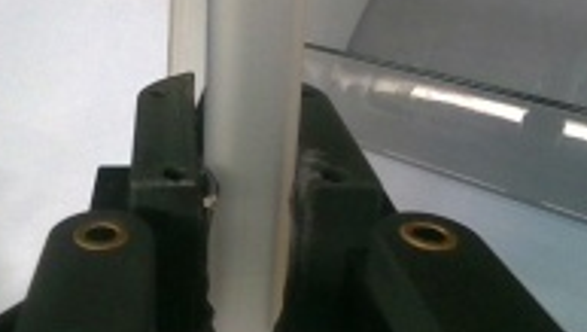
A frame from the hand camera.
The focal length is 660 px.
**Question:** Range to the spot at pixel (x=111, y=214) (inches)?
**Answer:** Around 2.9 in.

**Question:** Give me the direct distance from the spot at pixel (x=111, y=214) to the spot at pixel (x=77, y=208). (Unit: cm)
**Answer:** I'd say 26.5 cm.

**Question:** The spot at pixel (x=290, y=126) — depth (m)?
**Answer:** Approximately 0.080 m.

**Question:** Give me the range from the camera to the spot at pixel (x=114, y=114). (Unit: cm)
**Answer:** About 33.7 cm.

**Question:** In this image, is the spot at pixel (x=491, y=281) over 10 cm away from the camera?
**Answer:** No

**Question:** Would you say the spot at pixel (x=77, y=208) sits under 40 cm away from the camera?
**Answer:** Yes

